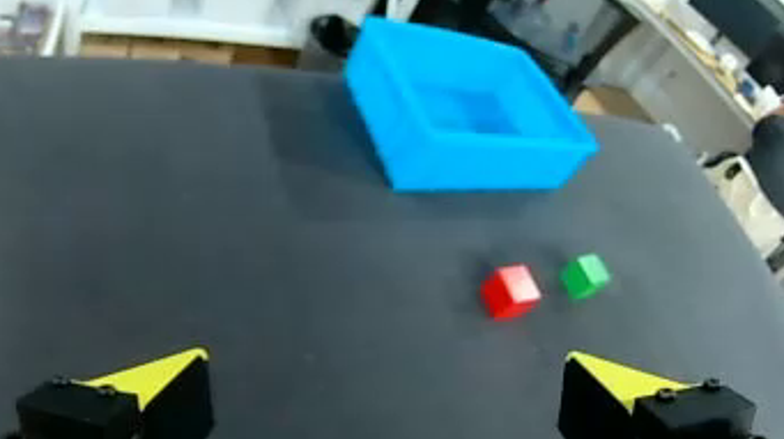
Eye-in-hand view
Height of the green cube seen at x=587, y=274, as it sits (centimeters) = 2.9
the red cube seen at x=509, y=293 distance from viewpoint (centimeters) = 34.8
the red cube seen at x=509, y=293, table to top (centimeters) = 2.9
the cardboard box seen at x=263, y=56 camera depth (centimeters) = 166.4
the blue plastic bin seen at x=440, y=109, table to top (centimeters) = 7.0
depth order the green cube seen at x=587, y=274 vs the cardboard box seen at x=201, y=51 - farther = cardboard box
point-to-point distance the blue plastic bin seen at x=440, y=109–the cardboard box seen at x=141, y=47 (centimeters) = 126.3
